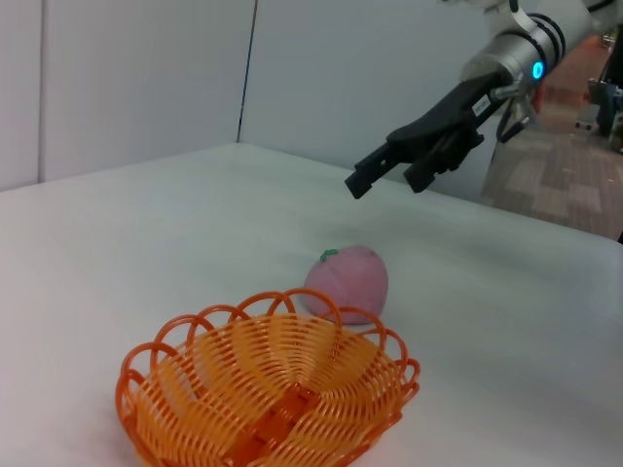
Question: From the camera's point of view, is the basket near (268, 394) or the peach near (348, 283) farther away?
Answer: peach

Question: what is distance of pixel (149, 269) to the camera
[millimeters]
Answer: 447

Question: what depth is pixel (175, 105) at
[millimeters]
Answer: 731

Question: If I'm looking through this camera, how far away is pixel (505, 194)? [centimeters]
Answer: 247.8

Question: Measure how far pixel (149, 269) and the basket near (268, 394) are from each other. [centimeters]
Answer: 17.6

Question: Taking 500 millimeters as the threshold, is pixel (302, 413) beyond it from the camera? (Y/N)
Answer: N

